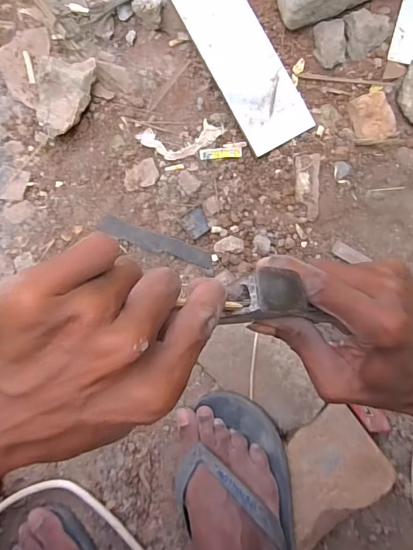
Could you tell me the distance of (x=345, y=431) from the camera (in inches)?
20.78

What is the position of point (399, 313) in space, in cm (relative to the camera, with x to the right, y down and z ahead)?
(11.0, 2.0, 24.1)

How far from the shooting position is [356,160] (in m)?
0.563

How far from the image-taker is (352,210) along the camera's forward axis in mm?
573

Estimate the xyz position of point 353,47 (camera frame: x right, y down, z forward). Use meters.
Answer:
(0.211, -0.325, 0.543)

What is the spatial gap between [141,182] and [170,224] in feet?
0.240

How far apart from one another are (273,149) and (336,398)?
384 mm

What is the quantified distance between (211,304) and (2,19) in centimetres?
65.2

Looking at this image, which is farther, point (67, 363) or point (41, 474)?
point (41, 474)

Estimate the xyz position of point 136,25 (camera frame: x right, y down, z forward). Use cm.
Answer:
(-10.5, -37.6, 57.7)

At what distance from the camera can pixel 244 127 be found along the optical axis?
0.550 m

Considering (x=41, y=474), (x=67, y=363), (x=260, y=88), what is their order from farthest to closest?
1. (x=41, y=474)
2. (x=260, y=88)
3. (x=67, y=363)

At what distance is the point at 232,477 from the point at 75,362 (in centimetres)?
38.2

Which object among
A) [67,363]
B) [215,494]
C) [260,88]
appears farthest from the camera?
[260,88]

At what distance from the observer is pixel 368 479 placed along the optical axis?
51.1 cm

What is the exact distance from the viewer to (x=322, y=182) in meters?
0.556

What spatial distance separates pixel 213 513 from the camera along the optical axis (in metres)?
0.489

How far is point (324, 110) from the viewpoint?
1.836 ft

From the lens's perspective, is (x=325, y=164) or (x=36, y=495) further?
(x=36, y=495)

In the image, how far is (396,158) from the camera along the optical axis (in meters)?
0.554

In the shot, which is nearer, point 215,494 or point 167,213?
point 215,494

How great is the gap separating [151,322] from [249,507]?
379 millimetres

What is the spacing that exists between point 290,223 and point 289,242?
0.026 metres
